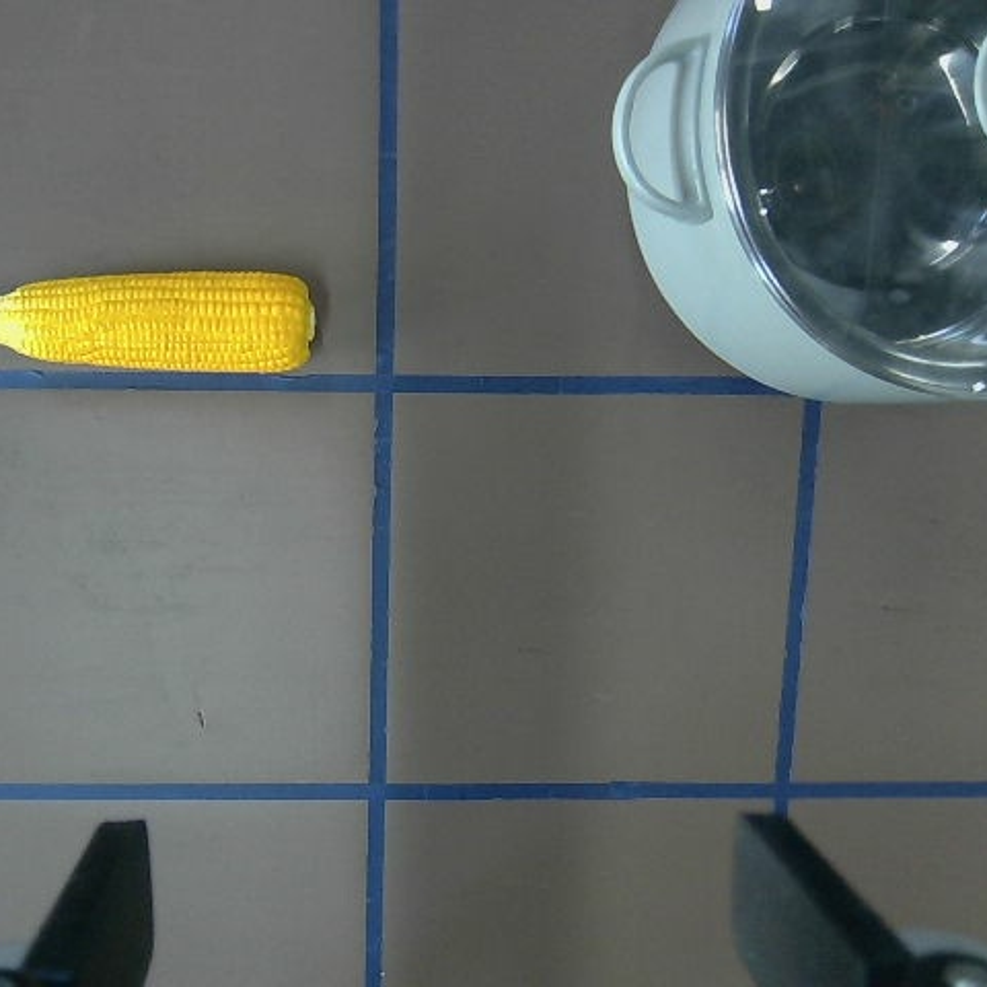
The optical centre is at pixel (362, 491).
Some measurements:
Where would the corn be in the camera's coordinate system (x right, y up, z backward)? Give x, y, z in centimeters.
(-8.8, 8.6, -47.5)

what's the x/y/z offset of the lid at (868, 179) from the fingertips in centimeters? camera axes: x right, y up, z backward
(23.9, 21.3, -30.9)

